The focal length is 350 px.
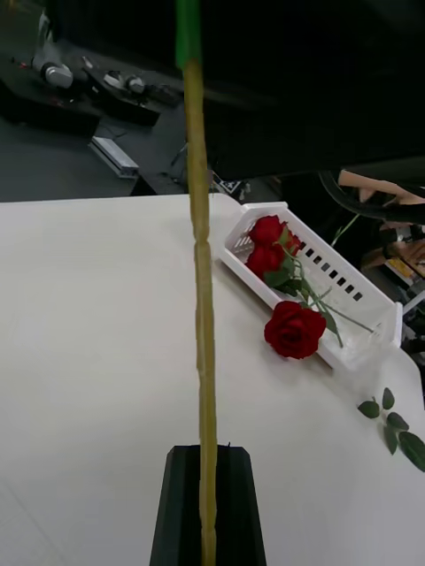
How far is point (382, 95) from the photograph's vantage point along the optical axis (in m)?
0.08

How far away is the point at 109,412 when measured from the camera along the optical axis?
1.095 feet

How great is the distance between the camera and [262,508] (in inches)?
13.80

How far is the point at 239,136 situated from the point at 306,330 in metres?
0.47

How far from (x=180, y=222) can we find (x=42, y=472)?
54.3 centimetres

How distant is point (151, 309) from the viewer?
479 mm

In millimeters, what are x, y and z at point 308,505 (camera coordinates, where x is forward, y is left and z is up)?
(385, -110, -250)

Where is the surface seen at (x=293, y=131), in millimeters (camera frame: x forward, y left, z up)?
(94, -23, 42)

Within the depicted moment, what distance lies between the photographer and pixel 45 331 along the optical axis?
360 mm

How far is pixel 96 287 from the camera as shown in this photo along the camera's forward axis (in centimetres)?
44.9

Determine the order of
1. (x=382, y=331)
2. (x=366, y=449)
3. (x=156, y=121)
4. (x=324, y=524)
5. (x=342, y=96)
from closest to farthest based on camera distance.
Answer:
(x=342, y=96), (x=324, y=524), (x=366, y=449), (x=382, y=331), (x=156, y=121)

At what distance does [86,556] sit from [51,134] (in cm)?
268.9

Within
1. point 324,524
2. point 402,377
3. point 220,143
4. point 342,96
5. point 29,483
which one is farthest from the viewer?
point 402,377

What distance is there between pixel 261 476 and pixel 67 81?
9.475ft

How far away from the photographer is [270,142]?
101mm

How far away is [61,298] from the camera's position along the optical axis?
1.323ft

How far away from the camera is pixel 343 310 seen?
81.1 centimetres

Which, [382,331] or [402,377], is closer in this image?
[382,331]

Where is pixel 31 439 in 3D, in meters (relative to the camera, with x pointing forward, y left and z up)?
(0.279, 0.145, -0.127)

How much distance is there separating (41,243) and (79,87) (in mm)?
2726

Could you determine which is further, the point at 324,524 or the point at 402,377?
the point at 402,377

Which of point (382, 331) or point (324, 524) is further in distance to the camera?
point (382, 331)

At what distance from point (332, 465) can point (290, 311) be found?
224 mm
